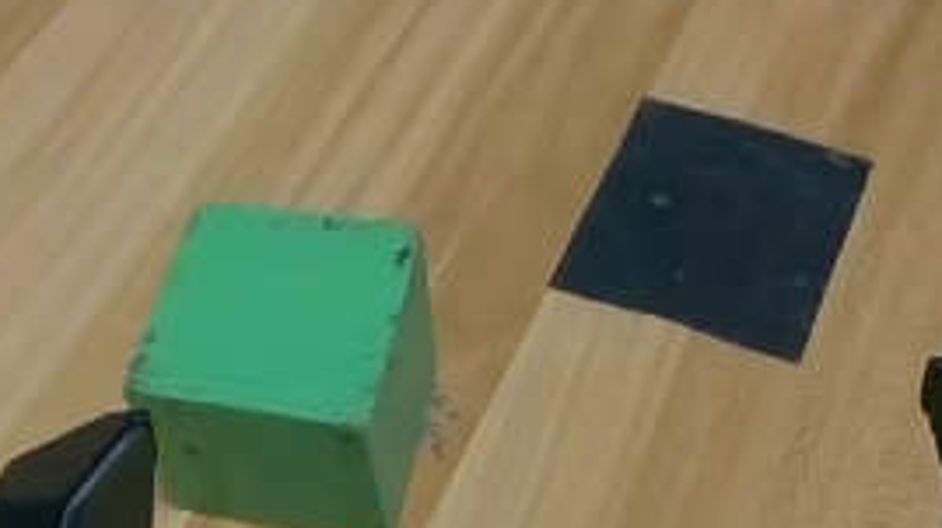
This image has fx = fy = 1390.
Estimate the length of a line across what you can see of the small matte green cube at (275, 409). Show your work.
Real size ≈ 5.4 cm
Endpoints: (256, 523), (309, 216)
Size in pixels = √((309 - 256)² + (523 - 216)²) = 312 px
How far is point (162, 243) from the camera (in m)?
0.284
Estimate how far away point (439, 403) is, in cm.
25.6
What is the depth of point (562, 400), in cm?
25.5
